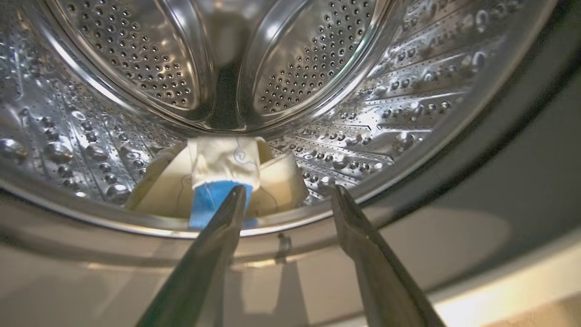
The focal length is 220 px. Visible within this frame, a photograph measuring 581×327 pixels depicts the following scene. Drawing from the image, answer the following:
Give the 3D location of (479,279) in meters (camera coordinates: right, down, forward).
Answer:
(0.101, 0.065, 0.114)

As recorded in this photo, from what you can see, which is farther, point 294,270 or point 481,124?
point 294,270

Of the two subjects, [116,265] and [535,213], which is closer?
[535,213]

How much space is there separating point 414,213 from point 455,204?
0.088 ft

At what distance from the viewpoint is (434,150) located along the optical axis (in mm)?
159

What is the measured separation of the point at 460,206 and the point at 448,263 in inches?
1.35

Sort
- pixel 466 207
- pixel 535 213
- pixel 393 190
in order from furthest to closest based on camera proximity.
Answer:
1. pixel 393 190
2. pixel 466 207
3. pixel 535 213

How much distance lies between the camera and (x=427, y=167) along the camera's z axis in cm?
16.0

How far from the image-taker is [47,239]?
12.5cm

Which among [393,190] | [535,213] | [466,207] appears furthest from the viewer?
[393,190]

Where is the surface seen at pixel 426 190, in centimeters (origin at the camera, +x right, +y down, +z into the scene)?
(9.6, 2.3, 15.4)

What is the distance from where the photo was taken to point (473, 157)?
13.4cm

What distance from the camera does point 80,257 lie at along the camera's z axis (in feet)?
0.441

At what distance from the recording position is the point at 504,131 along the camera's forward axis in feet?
0.393

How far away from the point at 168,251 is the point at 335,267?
0.432 feet

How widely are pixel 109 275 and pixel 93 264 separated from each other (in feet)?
0.041

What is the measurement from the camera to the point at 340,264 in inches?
6.82

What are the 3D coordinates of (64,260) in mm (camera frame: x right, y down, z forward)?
(-137, 62, 127)

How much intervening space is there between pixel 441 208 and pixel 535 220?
0.159 feet

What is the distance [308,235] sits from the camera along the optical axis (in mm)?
196

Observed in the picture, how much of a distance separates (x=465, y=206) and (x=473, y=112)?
0.059 meters

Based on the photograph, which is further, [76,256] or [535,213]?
[76,256]

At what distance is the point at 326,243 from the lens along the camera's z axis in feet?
0.611
